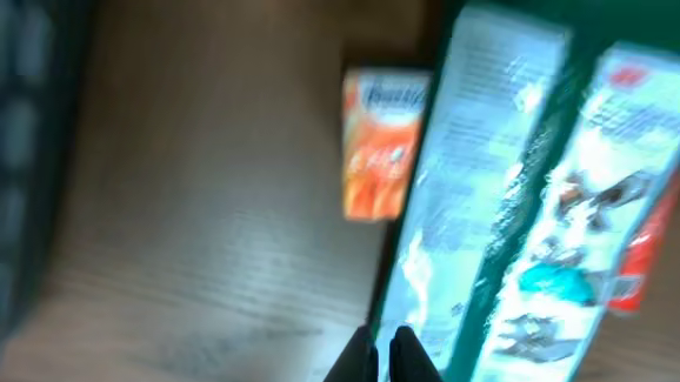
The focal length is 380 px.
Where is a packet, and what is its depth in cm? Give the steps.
Location: (385, 93)
Endpoints: (386, 69), (386, 219)
Apparent size = 219 - 69 = 150 px
Real size ≈ 7.7 cm
Distance = focal length × real size / apparent size = 380 × 7.7 / 150 = 19.5 cm
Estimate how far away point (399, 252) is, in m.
0.211
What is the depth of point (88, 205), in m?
0.213
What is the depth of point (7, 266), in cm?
16.9
